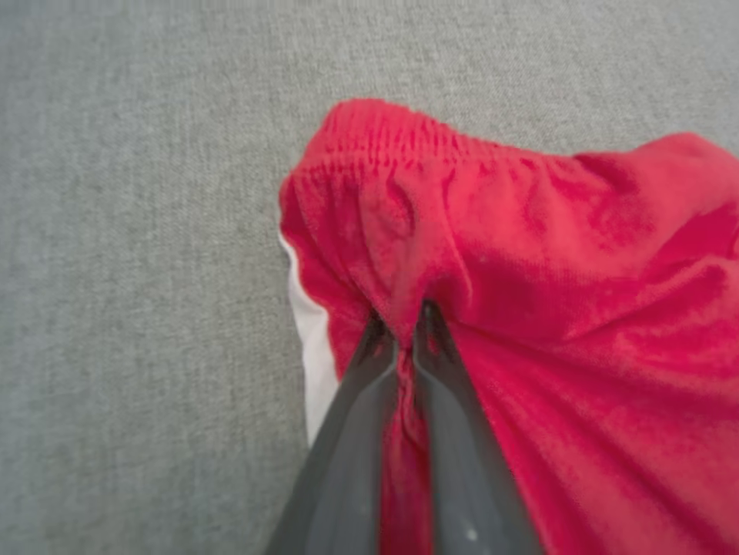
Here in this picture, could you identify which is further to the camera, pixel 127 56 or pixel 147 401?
pixel 127 56

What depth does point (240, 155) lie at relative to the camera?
10.6 cm

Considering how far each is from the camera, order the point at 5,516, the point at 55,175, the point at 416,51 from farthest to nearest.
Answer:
the point at 416,51
the point at 55,175
the point at 5,516

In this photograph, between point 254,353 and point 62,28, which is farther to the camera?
point 62,28

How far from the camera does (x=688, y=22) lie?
163 mm

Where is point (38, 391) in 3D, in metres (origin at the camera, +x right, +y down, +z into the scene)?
(-0.074, 0.026, 0.087)

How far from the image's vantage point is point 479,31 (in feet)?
0.428

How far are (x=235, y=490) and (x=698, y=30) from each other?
25.8 cm

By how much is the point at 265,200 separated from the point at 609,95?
0.418 ft

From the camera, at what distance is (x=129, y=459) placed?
0.274 ft

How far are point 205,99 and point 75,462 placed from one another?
0.096 meters

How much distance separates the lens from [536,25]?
0.449ft

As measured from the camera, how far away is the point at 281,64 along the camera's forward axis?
11.6cm

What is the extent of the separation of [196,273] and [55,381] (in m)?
0.038

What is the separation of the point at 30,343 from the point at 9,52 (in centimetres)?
9.0

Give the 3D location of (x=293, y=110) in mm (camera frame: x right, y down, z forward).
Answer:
(-22, -48, 111)

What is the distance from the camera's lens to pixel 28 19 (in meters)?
0.116

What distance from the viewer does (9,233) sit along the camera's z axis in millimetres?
97

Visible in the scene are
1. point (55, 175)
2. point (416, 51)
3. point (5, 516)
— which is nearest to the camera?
point (5, 516)

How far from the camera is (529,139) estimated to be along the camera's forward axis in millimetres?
119

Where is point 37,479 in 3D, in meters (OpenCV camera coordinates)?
(-0.071, 0.043, 0.082)

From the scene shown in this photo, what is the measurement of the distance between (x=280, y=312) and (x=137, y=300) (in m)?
0.034

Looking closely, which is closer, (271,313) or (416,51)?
(271,313)
